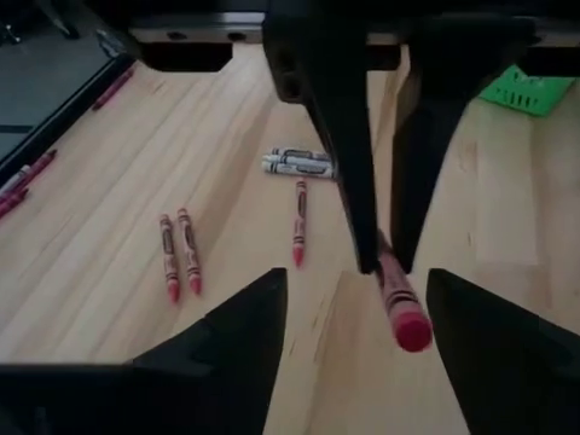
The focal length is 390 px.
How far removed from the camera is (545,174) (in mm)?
298

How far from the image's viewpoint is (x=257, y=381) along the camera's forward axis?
77 millimetres

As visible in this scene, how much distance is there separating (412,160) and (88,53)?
11.186 feet

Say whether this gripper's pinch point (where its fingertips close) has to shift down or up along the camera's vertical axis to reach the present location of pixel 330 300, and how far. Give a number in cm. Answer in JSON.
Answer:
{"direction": "down", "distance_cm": 3.8}

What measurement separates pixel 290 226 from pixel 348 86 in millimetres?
216

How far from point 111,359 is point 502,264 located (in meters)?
0.280

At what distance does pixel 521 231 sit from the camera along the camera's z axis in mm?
270

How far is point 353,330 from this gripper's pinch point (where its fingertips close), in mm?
158

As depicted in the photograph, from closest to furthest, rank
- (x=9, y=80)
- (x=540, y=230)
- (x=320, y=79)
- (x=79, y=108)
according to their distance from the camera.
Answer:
1. (x=320, y=79)
2. (x=540, y=230)
3. (x=79, y=108)
4. (x=9, y=80)

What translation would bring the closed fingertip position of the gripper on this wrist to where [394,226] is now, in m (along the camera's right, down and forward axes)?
(0.014, -0.017, 0.021)

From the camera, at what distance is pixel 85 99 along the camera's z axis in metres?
0.536

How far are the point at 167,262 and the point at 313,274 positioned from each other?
0.398 feet

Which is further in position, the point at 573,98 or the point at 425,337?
the point at 573,98

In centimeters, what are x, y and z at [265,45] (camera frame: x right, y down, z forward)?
(-0.7, -4.9, 11.4)

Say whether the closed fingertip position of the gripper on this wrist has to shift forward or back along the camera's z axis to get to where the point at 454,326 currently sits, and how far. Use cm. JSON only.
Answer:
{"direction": "back", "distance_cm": 2.3}

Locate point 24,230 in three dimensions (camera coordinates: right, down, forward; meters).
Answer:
(-0.254, 0.012, 0.401)

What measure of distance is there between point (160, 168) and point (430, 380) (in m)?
0.326

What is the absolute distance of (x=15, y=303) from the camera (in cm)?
34.0

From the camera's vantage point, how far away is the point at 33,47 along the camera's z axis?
3.251 m

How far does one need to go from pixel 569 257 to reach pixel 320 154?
0.220 m

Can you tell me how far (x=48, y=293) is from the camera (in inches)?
13.37

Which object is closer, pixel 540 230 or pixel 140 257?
pixel 540 230

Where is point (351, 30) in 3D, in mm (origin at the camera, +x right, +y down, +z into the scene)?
(17, -52, 107)

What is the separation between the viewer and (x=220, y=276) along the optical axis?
0.309 metres

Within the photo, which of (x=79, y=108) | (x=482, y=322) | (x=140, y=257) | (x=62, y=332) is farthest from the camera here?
(x=79, y=108)

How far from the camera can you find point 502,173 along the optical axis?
1.015 ft

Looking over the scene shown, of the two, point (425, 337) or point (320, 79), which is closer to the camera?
point (425, 337)
